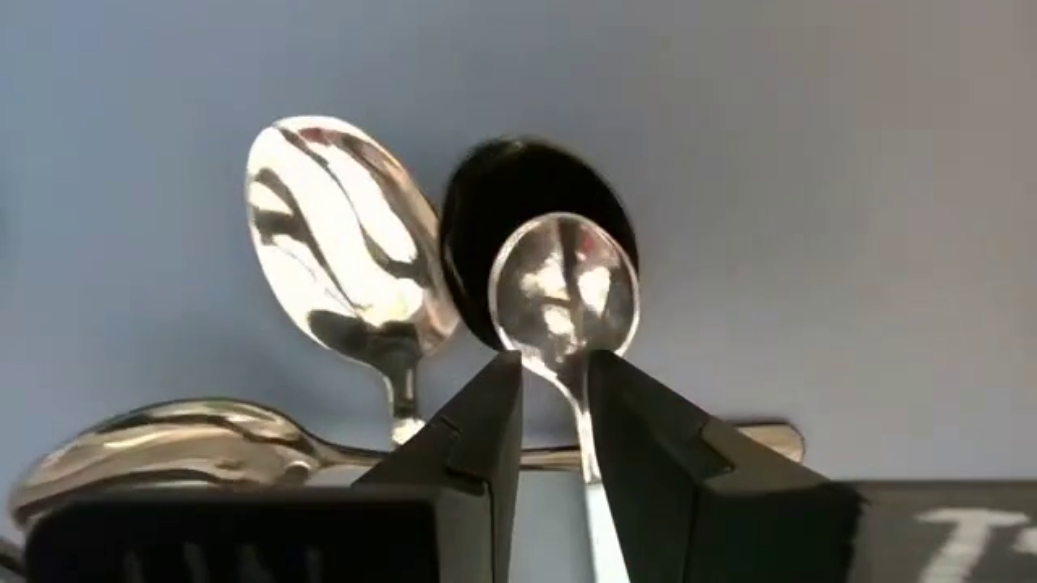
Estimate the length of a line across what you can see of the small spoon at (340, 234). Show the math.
Real size ≈ 5.7 cm
Edge pixels: (261, 132), (432, 352)
Apparent size = sqrt((432 - 261)^2 + (352 - 132)^2) = 279 px
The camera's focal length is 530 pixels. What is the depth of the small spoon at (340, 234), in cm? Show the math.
Distance from the camera = focal length * real size / apparent size = 530 * 5.7 / 279 = 10.8 cm
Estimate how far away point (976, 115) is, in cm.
10.1
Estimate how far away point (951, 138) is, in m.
0.103
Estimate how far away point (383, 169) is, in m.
0.103
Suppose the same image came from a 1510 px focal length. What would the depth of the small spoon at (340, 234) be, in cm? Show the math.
Distance from the camera = focal length * real size / apparent size = 1510 * 5.7 / 279 = 30.8 cm
